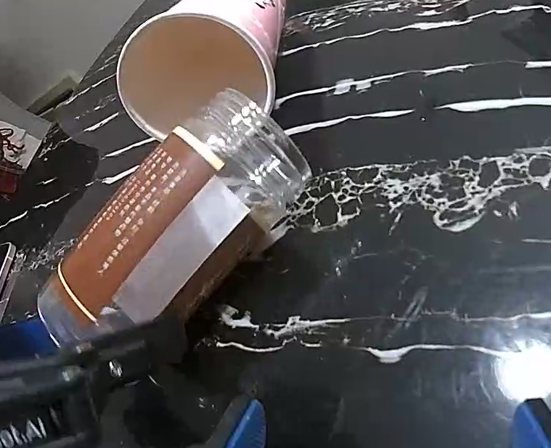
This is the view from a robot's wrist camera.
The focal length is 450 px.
Q: I'm trying to tell which is farther from the camera, the surface at (108, 77) or the surface at (168, 226).
A: the surface at (108, 77)
Q: Let me know whether the surface at (107, 205) is farther from the camera than 10 cm. Write 1 for yes and 0 for no.
A: 1
Q: depth of the surface at (321, 413)
A rough figure will do.
A: 15 cm
Q: Tell me how far it is between the surface at (321, 413) and the surface at (168, 226). A rough figure will do.
A: 9 cm
Q: Between the surface at (166, 405) and the surface at (397, 75), how far is it? A rough figure will do.
A: 20 cm
Q: I want to know how far the surface at (166, 405) is from the camera. A rough figure will do.
A: 18 cm
Q: Kindly provide the distance between the surface at (152, 194) and the surface at (108, 77). A rough figure will do.
A: 40 cm
